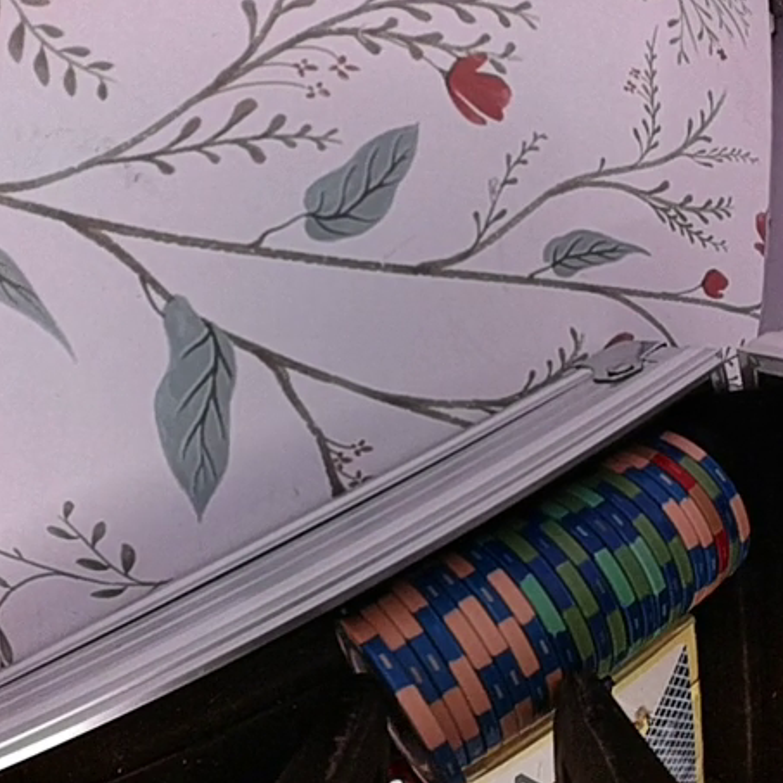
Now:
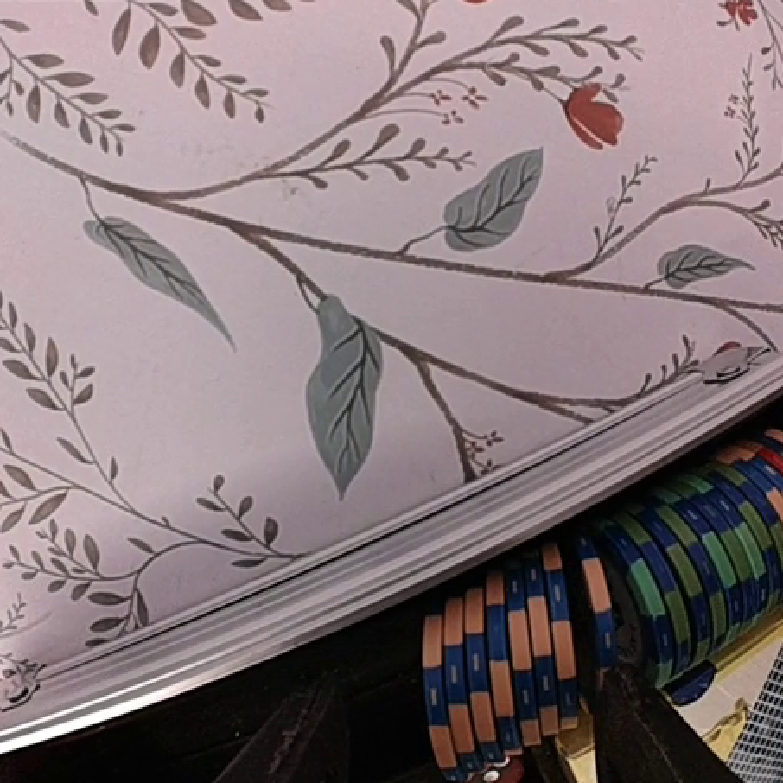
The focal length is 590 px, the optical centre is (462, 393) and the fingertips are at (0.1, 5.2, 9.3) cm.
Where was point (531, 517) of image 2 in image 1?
[422, 535]
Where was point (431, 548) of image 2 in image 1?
[315, 572]
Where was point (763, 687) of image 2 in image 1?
[664, 692]
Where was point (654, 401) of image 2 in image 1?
[540, 402]
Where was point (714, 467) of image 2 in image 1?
[604, 477]
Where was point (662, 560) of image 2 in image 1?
[555, 578]
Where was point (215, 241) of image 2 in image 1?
[51, 238]
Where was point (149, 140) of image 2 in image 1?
out of view
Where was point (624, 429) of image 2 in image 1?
[511, 434]
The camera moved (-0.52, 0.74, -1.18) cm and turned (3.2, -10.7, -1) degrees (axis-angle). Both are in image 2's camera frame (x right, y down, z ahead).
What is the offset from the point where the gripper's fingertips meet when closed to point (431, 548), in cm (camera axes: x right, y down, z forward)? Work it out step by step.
Same point in image 1: (315, 572)
Lens distortion: too large to triangulate
Depth by eye ~ 10.4 cm
Right of the camera = (x - centre x) * depth / focal length = (431 - 462) * 10.4 / 590 = -0.5 cm
Down from the camera = (y - centre y) * depth / focal length = (548 - 393) * 10.4 / 590 = 2.7 cm
Offset = (right, down, depth) - fingertips = (-0.5, 2.7, 10.4) - (0.1, 5.2, 9.3) = (-0.6, -2.5, 1.1) cm
Is that point where the fingertips would close? no
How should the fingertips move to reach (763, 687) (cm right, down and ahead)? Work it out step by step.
Same point in image 1: (664, 692)
Lens distortion: too large to triangulate
Depth by eye ~ 12.2 cm
Right of the camera ~ 7.5 cm
Down from the camera ~ 7.3 cm
Offset = (right, down, depth) - fingertips = (7.5, 7.3, 12.2) - (0.1, 5.2, 9.3) = (7.4, 2.1, 2.9) cm
Is that point where the fingertips would close? no
